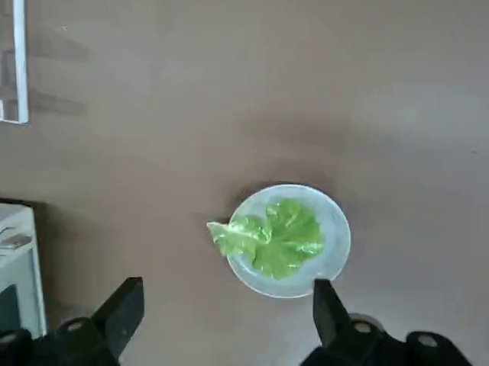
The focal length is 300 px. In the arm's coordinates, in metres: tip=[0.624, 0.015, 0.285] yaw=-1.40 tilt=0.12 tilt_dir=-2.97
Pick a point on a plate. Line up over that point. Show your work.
Plate: pixel (334, 237)
Going straight down, the gripper lands at: (243, 174)
Error right in the picture ≈ 0.136 m
Error up in the picture ≈ -0.094 m
Picture right, in the arm's axes = (cos(yaw), sin(yaw)) = (cos(-1.40), sin(-1.40)) = (0.170, -0.985)
Picture up, in the arm's axes = (-sin(yaw), cos(yaw)) = (0.985, 0.170)
Move = error right · picture right + error up · picture up = 0.136 · (0.170, -0.985) + (-0.094) · (0.985, 0.170) = (-0.069, -0.150) m
New position = tip + move = (0.624, 0.015) + (-0.069, -0.150) = (0.555, -0.135) m
Length of the move = √((-0.069)² + (-0.150)²) = 0.165 m
Lined up already (within 0.02 m)? 0.165 ≥ 0.02, so no
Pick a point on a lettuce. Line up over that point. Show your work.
Lettuce: pixel (270, 235)
Going straight down, the gripper lands at: (243, 174)
Error right in the picture ≈ 0.040 m
Error up in the picture ≈ -0.093 m
Picture right, in the arm's axes = (cos(yaw), sin(yaw)) = (cos(-1.40), sin(-1.40)) = (0.170, -0.985)
Picture up, in the arm's axes = (-sin(yaw), cos(yaw)) = (0.985, 0.170)
Move = error right · picture right + error up · picture up = 0.040 · (0.170, -0.985) + (-0.093) · (0.985, 0.170) = (-0.085, -0.055) m
New position = tip + move = (0.624, 0.015) + (-0.085, -0.055) = (0.539, -0.040) m
Length of the move = √((-0.085)² + (-0.055)²) = 0.101 m
Lined up already (within 0.02 m)? 0.101 ≥ 0.02, so no
